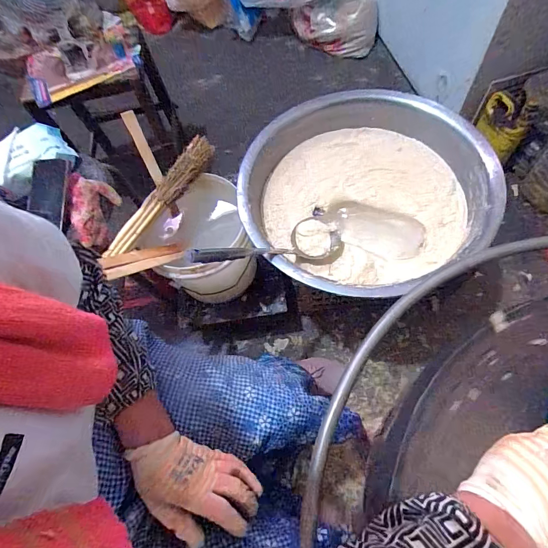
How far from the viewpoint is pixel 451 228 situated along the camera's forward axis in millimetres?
727

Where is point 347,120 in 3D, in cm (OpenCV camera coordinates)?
(19.4, -40.5, 89.9)

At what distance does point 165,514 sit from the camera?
1.280 ft

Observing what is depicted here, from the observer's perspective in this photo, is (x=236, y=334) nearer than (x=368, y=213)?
No

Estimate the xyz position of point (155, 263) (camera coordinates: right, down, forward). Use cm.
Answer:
(-24.0, -2.1, 69.0)

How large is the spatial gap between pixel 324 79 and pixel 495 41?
758 millimetres

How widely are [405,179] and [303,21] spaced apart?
3.738 ft

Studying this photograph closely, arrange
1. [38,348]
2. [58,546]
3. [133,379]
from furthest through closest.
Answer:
[133,379] > [38,348] > [58,546]

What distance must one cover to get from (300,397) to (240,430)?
0.095 metres

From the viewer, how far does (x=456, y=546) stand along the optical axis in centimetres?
25.2

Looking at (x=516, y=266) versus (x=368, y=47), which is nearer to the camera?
(x=516, y=266)

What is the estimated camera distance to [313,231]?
74.8 cm

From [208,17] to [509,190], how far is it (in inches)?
61.43

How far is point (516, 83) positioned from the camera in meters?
1.025

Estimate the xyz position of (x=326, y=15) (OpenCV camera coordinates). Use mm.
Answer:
(223, -1088, 1434)

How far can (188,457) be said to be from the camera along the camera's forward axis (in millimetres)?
417

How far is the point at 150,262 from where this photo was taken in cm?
68.3

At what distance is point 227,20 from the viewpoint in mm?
1656

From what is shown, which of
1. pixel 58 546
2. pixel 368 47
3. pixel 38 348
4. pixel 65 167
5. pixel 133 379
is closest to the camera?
pixel 58 546

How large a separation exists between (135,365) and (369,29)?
1.625 metres

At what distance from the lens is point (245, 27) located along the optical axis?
1613 millimetres

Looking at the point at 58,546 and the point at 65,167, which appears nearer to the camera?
the point at 58,546

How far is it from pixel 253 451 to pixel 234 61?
1740 millimetres
